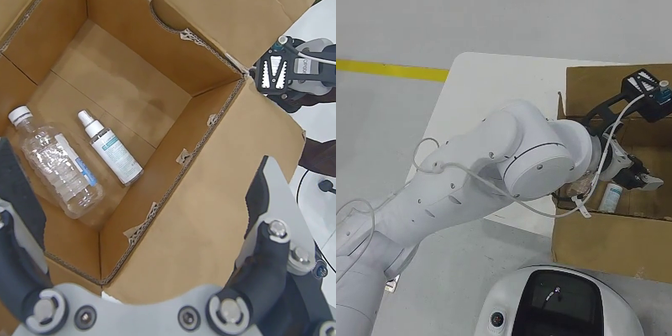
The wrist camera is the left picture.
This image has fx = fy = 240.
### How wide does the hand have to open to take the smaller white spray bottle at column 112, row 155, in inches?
About 1.6 in across.

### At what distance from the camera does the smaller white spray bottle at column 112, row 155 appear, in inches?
Approximately 15.2 in.

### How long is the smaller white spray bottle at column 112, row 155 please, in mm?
Around 139 mm, longest side.

